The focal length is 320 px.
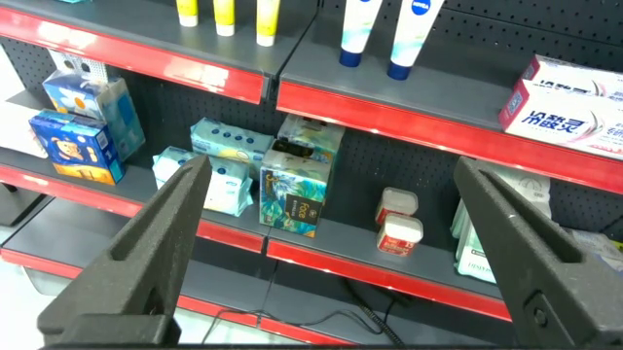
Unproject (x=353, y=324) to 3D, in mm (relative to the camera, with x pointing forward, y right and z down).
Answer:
(975, 125, 443)

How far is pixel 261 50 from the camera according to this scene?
484 millimetres

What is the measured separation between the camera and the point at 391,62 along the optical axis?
1.555ft

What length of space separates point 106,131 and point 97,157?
6.2 cm

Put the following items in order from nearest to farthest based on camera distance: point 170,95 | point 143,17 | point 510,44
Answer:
point 143,17, point 510,44, point 170,95

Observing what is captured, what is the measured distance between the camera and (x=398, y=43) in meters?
0.454

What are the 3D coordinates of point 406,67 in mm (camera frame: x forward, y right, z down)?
(469, 138, -166)

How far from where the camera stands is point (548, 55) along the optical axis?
1.980ft

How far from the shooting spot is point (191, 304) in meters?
0.973

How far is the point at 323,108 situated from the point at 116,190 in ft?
1.886

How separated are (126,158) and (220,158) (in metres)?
0.276

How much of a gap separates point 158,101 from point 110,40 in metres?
0.446

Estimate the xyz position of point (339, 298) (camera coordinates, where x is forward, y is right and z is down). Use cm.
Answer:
(101.6, 8.3, 38.1)

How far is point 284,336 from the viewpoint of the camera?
999mm

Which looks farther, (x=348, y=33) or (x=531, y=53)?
(x=531, y=53)

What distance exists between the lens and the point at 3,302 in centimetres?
99.9

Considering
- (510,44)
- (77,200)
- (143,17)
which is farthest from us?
(77,200)

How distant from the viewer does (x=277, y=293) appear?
1.002 m

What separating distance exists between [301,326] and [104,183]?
2.169 feet

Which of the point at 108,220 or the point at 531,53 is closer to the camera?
the point at 531,53

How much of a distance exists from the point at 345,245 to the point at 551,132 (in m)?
0.454

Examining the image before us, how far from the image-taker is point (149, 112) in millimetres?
901
